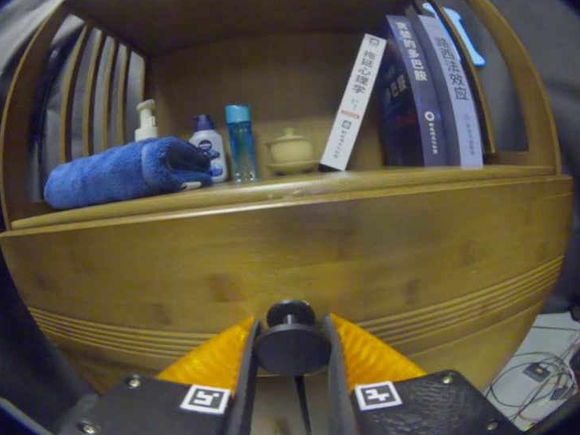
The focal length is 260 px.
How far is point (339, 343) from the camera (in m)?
0.110
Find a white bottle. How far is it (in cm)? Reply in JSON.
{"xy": [207, 138], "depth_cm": 39.7}
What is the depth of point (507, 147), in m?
0.559
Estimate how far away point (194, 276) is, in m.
0.139
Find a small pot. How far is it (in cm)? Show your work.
Position in the image: (292, 148)
Edge pixels: (269, 147), (312, 143)
Size in the image = sqrt((312 - 269)^2 + (147 - 143)^2) = 43 px
Actual size: about 6.5 cm
Distance = focal length * actual size / size in the image = 260 * 6.5 / 43 = 39.3 cm
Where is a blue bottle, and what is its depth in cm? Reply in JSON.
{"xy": [239, 114], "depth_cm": 37.6}
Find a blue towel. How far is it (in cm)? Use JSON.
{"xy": [153, 167], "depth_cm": 19.6}
